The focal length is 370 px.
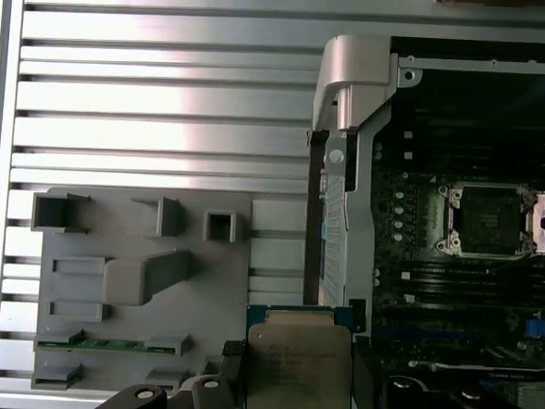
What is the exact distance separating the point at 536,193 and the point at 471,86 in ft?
0.578

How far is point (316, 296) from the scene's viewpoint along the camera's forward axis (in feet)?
1.190

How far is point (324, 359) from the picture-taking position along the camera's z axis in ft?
0.486

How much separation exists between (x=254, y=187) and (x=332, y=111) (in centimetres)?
13.7

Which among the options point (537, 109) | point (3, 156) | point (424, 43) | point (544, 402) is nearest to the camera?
point (424, 43)

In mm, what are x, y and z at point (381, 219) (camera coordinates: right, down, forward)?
(108, 15, 362)

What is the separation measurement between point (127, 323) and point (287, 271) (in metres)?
0.174

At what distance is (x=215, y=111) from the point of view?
39.8 cm

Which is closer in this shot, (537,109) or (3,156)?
(537,109)

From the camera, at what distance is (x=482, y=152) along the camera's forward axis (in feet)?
1.186

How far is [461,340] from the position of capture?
336 mm

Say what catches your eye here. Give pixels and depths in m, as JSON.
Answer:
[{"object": "cpu", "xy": [297, 368], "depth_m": 0.148}]

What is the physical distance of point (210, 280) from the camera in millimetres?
378

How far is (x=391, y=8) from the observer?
0.400m

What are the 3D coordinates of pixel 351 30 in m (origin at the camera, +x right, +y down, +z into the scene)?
(0.086, -0.190, 0.400)

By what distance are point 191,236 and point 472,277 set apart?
0.284 m

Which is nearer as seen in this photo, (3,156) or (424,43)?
(424,43)

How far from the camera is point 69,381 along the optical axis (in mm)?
358
